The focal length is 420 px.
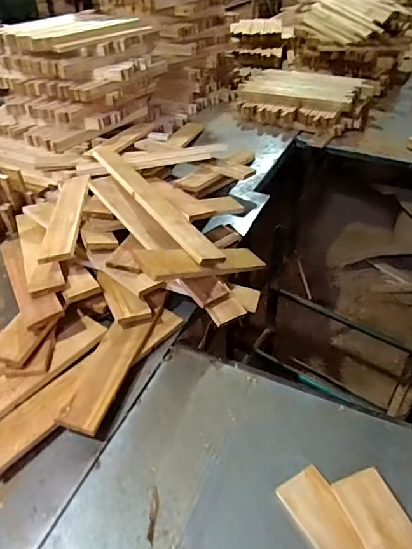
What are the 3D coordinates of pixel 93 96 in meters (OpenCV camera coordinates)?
(-0.426, -0.670, 1.603)

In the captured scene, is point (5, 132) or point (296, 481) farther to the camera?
point (5, 132)

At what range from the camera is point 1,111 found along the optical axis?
68.00 inches

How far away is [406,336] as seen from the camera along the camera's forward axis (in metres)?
1.903

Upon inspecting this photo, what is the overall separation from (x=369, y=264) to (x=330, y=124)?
0.754 meters

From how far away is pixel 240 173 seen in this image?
138.1 centimetres

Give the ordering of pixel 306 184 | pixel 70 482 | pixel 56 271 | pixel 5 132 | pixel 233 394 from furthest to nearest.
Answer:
pixel 306 184, pixel 5 132, pixel 56 271, pixel 233 394, pixel 70 482

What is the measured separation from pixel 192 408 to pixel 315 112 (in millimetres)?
1493

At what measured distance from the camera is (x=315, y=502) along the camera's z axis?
2.206 feet

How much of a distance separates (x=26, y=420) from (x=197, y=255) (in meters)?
0.475

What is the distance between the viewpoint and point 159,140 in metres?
1.764

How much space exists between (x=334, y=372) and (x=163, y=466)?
1199mm

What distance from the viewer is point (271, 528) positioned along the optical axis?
67.0 cm

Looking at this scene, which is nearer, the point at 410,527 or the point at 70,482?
the point at 410,527

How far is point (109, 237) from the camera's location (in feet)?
3.553

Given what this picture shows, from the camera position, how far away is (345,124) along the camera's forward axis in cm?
190.9

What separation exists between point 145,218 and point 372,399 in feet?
3.607

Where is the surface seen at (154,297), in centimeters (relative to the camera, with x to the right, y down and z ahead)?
(-12.4, 5.4, 102.1)

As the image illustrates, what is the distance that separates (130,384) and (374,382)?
1.143 metres

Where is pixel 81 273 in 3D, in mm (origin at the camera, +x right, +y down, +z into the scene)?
(-296, -2, 1011)

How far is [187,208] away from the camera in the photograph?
113.2 centimetres

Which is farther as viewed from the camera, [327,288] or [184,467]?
[327,288]

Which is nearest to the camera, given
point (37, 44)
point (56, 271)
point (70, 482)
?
point (70, 482)
